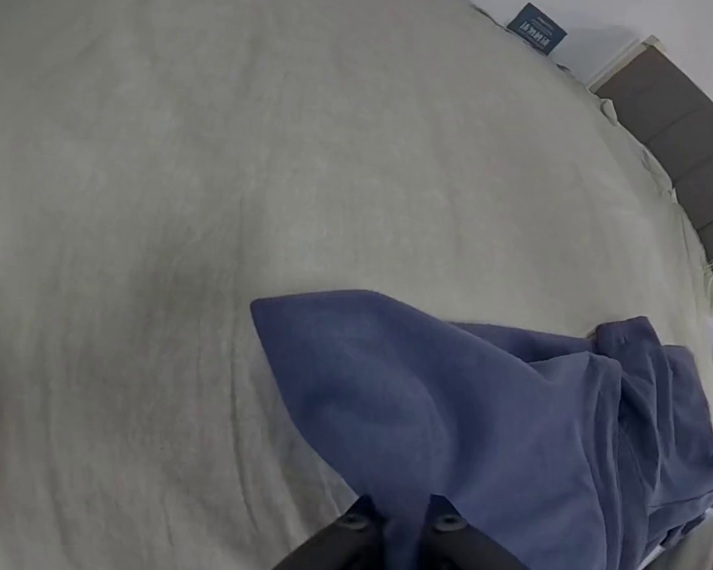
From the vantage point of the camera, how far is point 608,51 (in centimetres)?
88.8

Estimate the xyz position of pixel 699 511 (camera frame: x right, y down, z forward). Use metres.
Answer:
(0.258, 0.164, 0.153)

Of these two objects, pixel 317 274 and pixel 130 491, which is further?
pixel 317 274

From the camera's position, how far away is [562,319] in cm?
23.0

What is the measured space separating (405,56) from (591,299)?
0.29 meters

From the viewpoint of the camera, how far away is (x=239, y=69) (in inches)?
7.96

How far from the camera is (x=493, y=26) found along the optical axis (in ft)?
2.31

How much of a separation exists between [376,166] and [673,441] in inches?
11.18

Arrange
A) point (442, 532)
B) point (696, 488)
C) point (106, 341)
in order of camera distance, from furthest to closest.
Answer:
point (696, 488) → point (106, 341) → point (442, 532)

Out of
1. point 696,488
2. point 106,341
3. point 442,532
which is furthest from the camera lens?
point 696,488

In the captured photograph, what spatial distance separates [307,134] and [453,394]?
160 millimetres

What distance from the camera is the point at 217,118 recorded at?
0.578ft

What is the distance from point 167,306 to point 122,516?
0.07 meters

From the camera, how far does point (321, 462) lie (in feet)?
0.40

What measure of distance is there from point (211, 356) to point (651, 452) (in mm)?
252

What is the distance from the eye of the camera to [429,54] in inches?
13.90

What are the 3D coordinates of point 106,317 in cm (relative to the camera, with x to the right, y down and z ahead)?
(-8.9, 0.8, 11.1)

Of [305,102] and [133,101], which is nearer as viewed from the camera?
[133,101]

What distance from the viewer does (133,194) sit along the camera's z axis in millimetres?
137

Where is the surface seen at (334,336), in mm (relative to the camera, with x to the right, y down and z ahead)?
(-8, 18, 125)

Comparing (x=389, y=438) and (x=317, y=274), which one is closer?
(x=389, y=438)

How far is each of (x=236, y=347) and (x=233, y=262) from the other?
0.117ft

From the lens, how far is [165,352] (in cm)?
11.6
